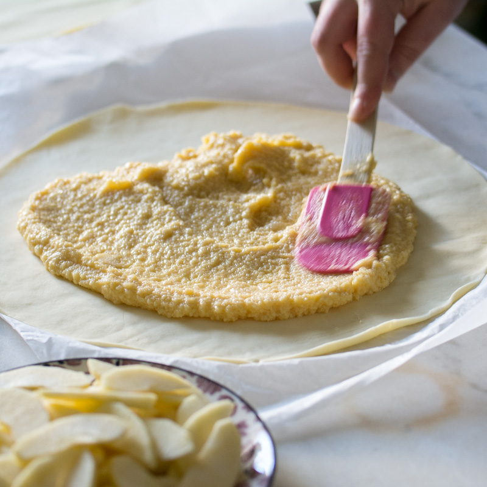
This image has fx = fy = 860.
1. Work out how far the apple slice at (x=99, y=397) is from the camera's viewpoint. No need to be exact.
0.39 meters
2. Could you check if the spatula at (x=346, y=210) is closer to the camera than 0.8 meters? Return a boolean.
true
